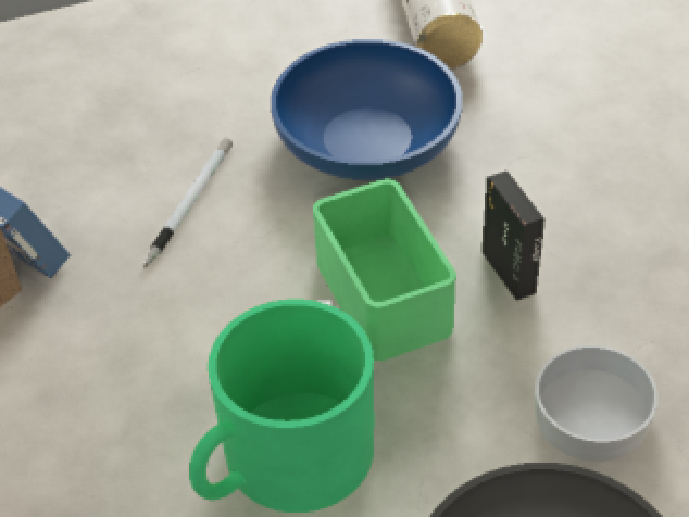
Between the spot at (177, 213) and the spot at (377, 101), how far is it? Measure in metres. 0.189
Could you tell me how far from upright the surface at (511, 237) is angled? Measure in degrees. 0
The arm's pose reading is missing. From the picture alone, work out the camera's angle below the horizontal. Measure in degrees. 47
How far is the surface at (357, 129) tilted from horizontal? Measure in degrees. 0
